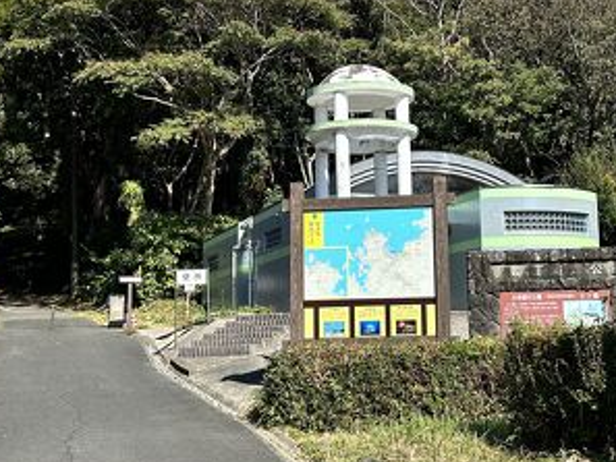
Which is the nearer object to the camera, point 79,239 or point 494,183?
point 494,183

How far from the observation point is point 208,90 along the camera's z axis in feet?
113

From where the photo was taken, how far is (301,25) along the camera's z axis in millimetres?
35078

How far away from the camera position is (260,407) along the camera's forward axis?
1259 centimetres

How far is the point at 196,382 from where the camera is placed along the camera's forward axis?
17.4 metres

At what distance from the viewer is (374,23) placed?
39.6 metres

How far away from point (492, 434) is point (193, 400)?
242 inches

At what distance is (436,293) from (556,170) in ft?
71.2

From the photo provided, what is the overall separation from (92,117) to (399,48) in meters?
13.6

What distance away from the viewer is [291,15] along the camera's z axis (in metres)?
34.7

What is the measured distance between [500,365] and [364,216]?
3.17 meters

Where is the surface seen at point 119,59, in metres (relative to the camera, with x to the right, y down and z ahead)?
(-6.58, -6.07, 35.62)

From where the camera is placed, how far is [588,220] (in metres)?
22.0

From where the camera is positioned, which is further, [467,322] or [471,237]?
[471,237]

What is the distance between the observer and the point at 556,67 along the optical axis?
33795 mm

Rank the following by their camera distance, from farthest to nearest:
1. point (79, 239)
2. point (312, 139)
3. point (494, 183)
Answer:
point (79, 239) > point (494, 183) > point (312, 139)

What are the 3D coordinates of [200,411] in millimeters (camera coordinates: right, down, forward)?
(-1460, 2475, 13995)

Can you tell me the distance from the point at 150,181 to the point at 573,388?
34.4m

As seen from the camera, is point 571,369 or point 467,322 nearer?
point 571,369

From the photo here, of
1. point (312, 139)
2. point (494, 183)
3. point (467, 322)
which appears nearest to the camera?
point (467, 322)

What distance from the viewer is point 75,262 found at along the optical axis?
143ft

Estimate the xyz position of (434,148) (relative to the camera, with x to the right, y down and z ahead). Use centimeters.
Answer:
(442, -290, 3436)

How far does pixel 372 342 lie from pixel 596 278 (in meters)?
4.82
